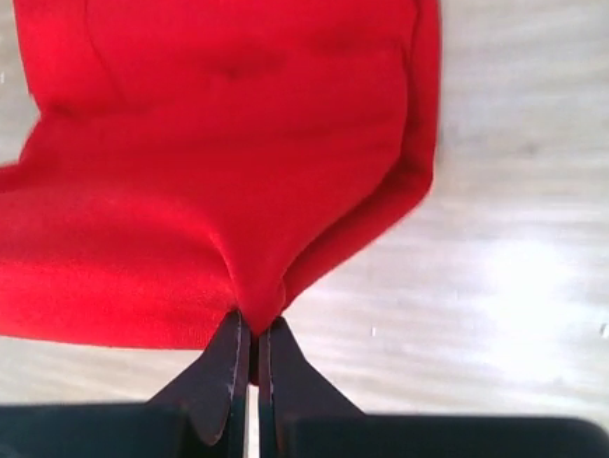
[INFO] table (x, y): (559, 206)
